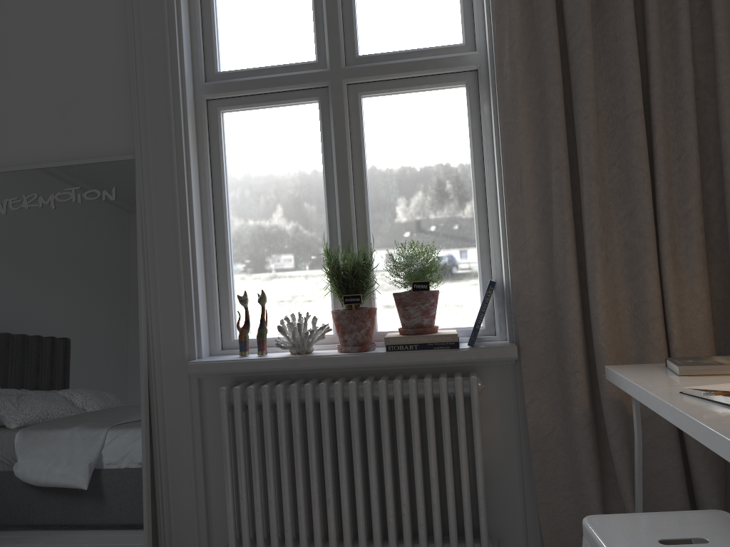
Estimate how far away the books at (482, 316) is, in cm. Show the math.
Edge pixels: (493, 280), (470, 347)
Physical span ≈ 23.0 cm
Span in pixels = √((493 − 470)² + (347 − 280)²) = 71 px
Focal length ≈ 630 px
Distance = focal length × physical span ÷ span in pixels = 630 × 23.0 ÷ 71 = 204.1 cm
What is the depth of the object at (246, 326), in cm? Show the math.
Edge pixels: (243, 292), (243, 356)
Physical span ≈ 22.2 cm
Span in pixels = 356 − 292 = 64 px
Distance = focal length × physical span ÷ span in pixels = 630 × 22.2 ÷ 64 = 218.5 cm
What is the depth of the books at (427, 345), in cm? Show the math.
Edge pixels: (386, 349), (459, 342)
Physical span ≈ 24.3 cm
Span in pixels = √((459 − 386)² + (349 − 342)²) = 73 px
Distance = focal length × physical span ÷ span in pixels = 630 × 24.3 ÷ 73 = 209.7 cm
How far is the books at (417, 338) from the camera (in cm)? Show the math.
Edge pixels: (384, 339), (457, 335)
Physical span ≈ 24.2 cm
Span in pixels = √((457 − 384)² + (339 − 335)²) = 73 px
Distance = focal length × physical span ÷ span in pixels = 630 × 24.2 ÷ 73 = 208.8 cm
